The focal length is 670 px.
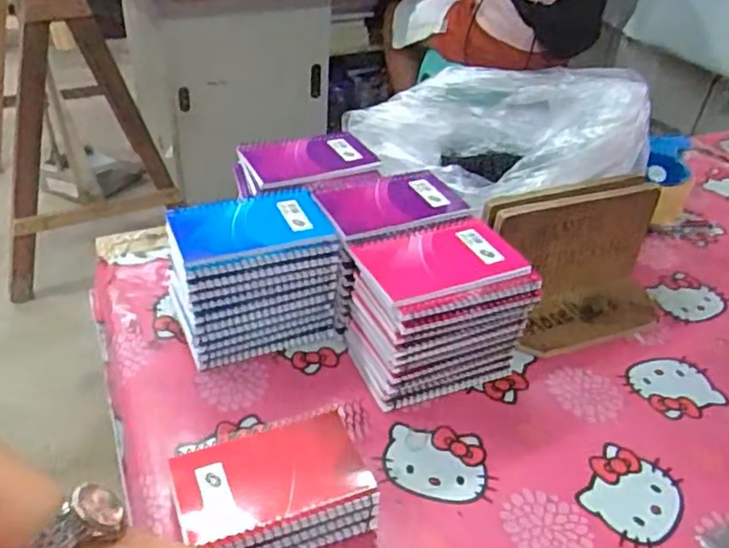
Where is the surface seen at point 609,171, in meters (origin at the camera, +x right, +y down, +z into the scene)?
(0.239, -0.100, 0.650)

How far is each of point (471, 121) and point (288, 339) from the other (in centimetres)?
30.4

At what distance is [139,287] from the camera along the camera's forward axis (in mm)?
685

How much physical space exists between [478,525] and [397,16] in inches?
60.38

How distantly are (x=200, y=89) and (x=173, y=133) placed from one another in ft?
0.67

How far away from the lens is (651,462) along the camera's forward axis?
543 millimetres

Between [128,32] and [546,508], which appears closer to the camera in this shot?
[546,508]

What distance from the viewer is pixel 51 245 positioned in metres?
1.66

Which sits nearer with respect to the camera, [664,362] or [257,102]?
[664,362]

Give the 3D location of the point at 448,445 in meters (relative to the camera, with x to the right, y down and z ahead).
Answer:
(0.069, 0.141, 0.549)

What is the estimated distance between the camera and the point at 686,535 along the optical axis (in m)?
0.49

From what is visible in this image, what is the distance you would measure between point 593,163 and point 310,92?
4.883ft

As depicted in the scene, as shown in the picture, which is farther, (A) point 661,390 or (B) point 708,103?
(B) point 708,103

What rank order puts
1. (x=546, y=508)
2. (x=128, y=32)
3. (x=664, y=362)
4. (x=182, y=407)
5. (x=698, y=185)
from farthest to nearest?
(x=128, y=32)
(x=698, y=185)
(x=664, y=362)
(x=182, y=407)
(x=546, y=508)

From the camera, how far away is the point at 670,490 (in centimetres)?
52.6

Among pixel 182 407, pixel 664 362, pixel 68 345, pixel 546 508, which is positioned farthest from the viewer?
pixel 68 345

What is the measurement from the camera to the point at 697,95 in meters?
1.94

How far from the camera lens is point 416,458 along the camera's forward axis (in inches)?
21.15

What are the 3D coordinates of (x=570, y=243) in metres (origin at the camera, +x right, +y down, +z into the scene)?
(0.203, -0.030, 0.656)

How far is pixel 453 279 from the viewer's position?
54.3 cm

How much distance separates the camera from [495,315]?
55.2cm

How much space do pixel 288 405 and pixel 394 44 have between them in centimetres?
144.7

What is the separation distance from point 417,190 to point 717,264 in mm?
389
